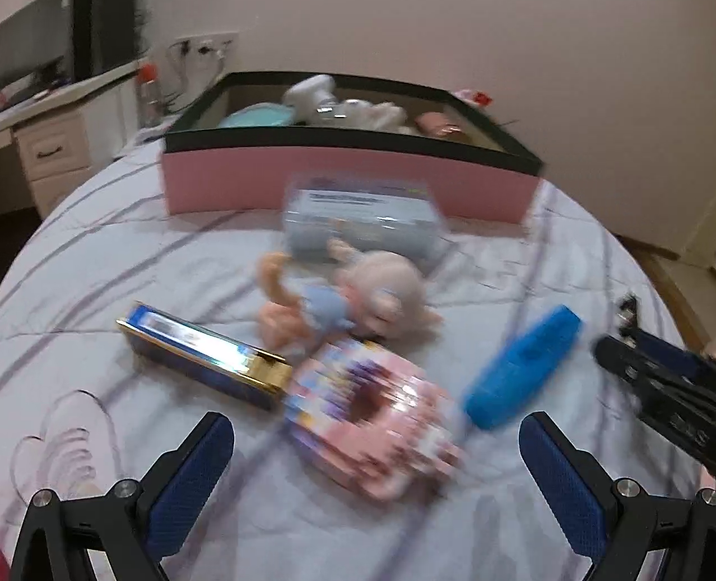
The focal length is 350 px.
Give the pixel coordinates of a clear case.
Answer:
[362,221]

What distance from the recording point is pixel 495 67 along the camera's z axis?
117.1cm

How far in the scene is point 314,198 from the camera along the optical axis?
7.23 inches

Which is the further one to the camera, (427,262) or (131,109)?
(131,109)

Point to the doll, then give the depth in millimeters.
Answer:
(359, 300), 143 millimeters

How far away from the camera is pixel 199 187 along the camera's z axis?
0.674 feet

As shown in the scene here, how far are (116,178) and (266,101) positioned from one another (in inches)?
8.04

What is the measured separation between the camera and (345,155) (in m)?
0.209

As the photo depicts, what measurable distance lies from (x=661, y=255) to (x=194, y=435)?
332.8cm

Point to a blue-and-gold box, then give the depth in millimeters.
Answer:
(203, 356), 118 millimeters

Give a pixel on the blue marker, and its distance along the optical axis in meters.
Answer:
(522, 375), 0.137 meters

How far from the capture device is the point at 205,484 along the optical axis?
83mm

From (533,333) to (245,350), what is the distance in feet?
0.442

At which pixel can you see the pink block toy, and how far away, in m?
(376, 429), 0.104 m

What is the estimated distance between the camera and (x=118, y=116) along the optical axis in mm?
857

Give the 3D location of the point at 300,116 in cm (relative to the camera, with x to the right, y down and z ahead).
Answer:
(-6.3, -18.7, 33.5)

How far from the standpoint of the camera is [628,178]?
1.579 metres

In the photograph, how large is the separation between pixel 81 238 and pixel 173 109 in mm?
1308

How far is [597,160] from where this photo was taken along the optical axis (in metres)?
1.503

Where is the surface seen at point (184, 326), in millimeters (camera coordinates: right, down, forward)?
(-70, 14, 127)

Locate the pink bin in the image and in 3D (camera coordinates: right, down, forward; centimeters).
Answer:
(241, 176), at (-7.5, -7.5, 20.7)

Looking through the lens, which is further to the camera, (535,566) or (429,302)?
(429,302)
